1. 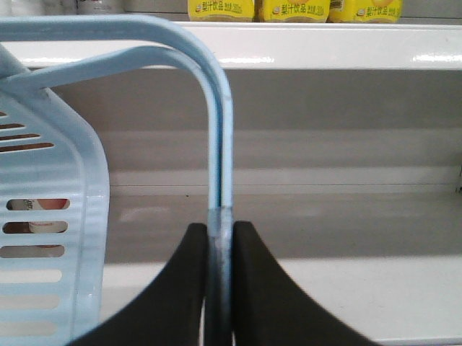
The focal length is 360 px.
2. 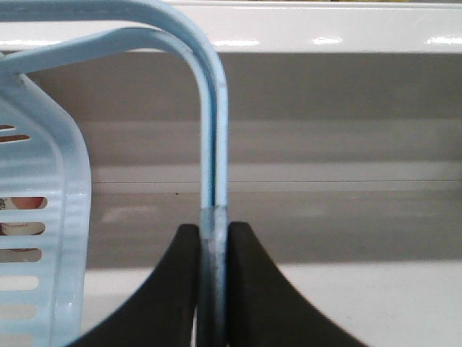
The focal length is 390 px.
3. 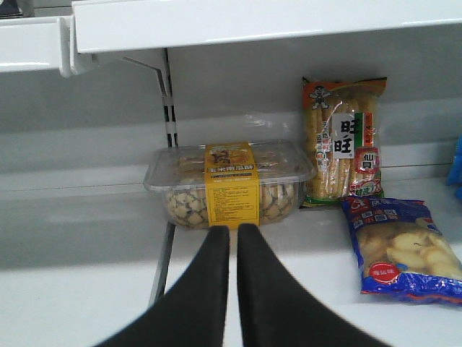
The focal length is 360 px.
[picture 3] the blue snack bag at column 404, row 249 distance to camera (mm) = 405
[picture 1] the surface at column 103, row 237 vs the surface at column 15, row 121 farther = surface at column 103, row 237
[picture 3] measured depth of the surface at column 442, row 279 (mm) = 361
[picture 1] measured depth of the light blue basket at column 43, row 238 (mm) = 252
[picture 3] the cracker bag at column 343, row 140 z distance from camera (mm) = 553
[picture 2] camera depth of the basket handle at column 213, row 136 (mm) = 116
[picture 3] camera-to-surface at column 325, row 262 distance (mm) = 446
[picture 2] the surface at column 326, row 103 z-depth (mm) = 621
